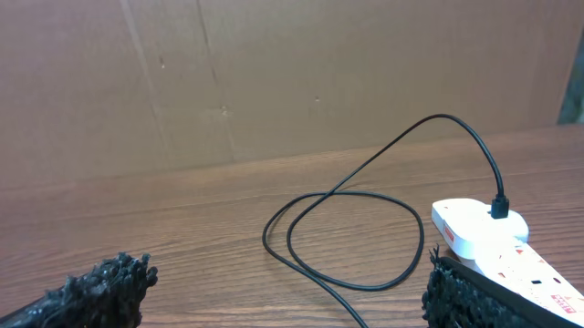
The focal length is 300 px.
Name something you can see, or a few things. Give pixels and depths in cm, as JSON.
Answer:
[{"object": "socket strip", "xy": [484, 232], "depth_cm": 27.9}]

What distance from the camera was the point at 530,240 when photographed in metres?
0.328

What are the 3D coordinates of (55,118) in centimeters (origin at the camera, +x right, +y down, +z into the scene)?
(-50.1, -9.3, 62.7)

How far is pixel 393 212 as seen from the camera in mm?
413

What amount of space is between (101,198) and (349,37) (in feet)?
1.876

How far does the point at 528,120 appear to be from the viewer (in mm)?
590

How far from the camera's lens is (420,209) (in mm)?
411

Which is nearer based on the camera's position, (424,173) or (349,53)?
(424,173)

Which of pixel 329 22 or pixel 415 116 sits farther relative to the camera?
pixel 415 116

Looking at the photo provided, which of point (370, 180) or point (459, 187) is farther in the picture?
point (370, 180)

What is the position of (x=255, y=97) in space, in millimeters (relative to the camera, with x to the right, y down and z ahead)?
(-67, -131, 592)

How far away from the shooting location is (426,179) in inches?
18.87

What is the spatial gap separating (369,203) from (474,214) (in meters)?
0.158

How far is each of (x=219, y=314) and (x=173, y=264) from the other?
11.2 centimetres

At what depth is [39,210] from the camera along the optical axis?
0.583 meters

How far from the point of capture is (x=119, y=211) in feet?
1.730

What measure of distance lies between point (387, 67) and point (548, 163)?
11.99 inches

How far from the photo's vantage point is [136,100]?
0.605m
